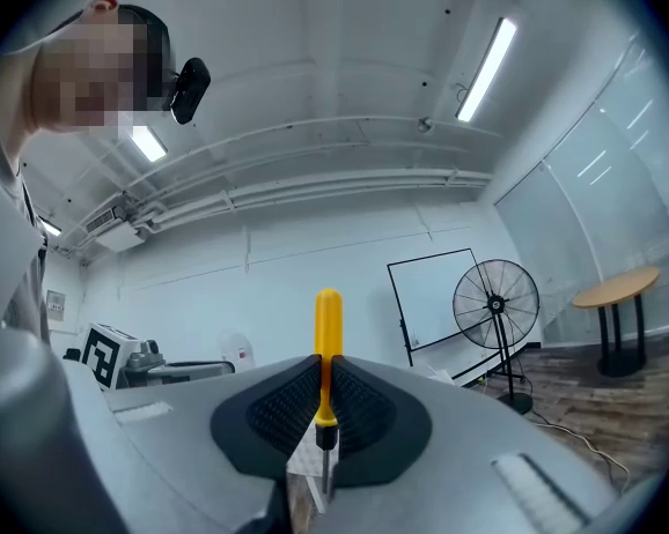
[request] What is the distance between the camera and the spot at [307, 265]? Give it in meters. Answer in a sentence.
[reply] The depth of the spot at [307, 265] is 2.068 m.
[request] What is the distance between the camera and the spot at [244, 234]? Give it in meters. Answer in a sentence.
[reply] The depth of the spot at [244, 234] is 2.198 m.
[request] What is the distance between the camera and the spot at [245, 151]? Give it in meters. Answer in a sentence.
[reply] The depth of the spot at [245, 151] is 2.091 m.
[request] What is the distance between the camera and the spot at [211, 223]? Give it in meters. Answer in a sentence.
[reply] The depth of the spot at [211, 223] is 2.281 m.
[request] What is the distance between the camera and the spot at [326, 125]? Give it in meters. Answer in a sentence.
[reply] The depth of the spot at [326, 125] is 2.060 m.
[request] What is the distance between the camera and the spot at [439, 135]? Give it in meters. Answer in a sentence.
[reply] The depth of the spot at [439, 135] is 2.234 m.
